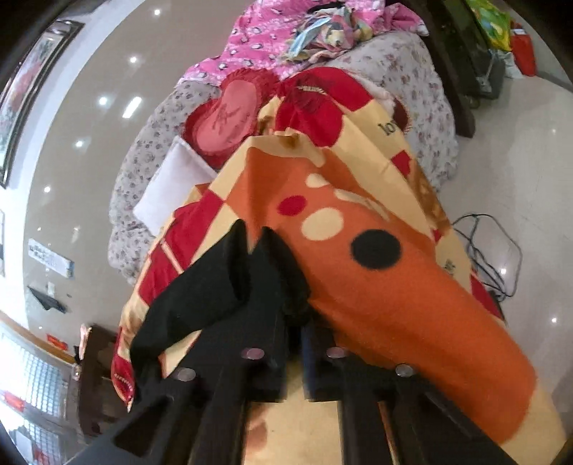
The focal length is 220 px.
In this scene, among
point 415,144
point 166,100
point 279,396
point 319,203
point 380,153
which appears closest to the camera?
point 279,396

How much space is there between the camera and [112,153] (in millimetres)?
893

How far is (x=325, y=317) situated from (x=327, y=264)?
0.118ft

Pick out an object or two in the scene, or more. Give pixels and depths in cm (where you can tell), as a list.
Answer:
- pants (228, 286)
- red heart cushion (225, 118): 65.8 cm

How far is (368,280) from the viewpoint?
11.0 centimetres

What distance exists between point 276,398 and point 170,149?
98.4cm

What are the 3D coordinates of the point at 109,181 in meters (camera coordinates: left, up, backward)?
(1.083, 0.441, -0.955)

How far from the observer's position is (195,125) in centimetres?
74.1

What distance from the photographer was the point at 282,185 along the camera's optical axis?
0.22 m

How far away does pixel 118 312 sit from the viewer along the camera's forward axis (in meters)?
1.36

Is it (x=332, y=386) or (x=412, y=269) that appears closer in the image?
(x=332, y=386)

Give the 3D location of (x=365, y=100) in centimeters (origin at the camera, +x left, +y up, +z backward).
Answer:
(-13.1, 26.2, -29.4)

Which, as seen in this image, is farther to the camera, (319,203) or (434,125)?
(434,125)

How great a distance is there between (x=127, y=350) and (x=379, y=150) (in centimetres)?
67.2

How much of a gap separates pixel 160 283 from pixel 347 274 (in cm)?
31.9

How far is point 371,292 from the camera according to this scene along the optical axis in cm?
10.5

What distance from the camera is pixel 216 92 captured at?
72.3cm

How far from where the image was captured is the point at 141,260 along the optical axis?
92.3cm
